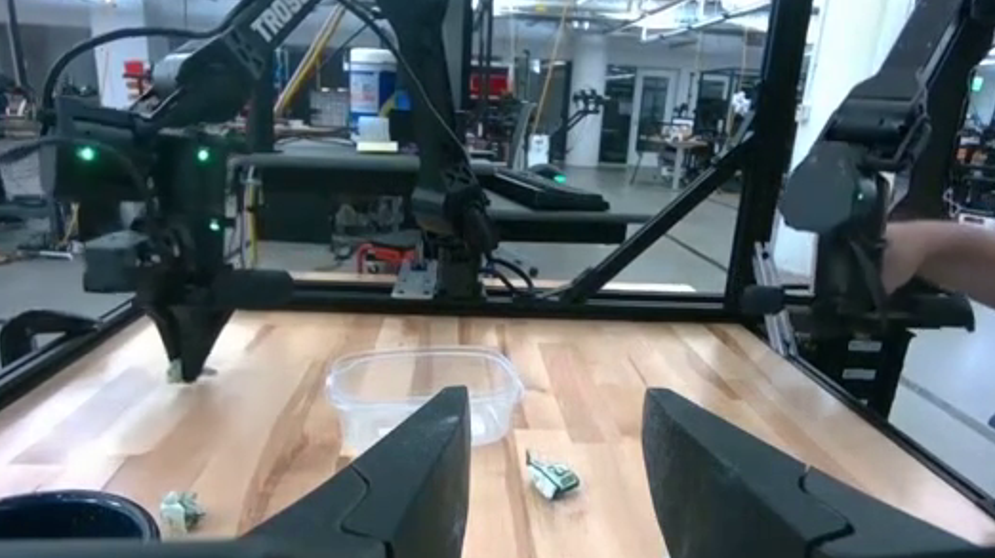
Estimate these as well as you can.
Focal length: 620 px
What lateral offset separates the round bin located at (54,513) from the gripper's fingertips (cm)?
20.9 cm left
How far forward is the round bin located at (54,513), measured from the fingertips along where the gripper points (cm)?
12.6 cm
